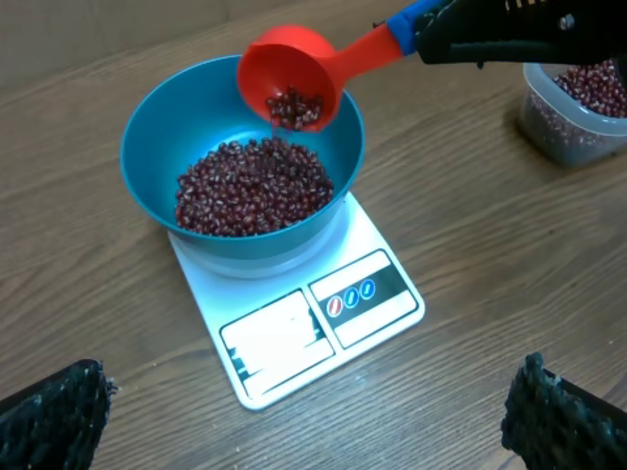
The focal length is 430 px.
**Question:** Given 77 cm, is the blue bowl at x=144, y=144 nearer the camera than that?
**Answer:** yes

**Question:** Looking at this photo, what's the depth of the red scoop at x=289, y=78?
**Answer:** That's 25.7 cm.

**Question:** How far does the camera sit from the white scale at x=314, y=321?
**Answer:** Roughly 31.2 cm.

**Question:** Camera distance of pixel x=536, y=47?
**Answer:** Looks like 19.0 cm.

**Question:** Pixel x=589, y=385 vs pixel x=549, y=444, which is nearer the lens?
**Answer:** Pixel x=549, y=444 is in front.

**Question:** I want to know how far pixel x=212, y=52 is from the camera.
**Answer:** 50.0 cm, roughly.

**Question:** Which is farther out, pixel x=610, y=72 or pixel x=59, y=428?
**Answer:** Pixel x=610, y=72 is farther.

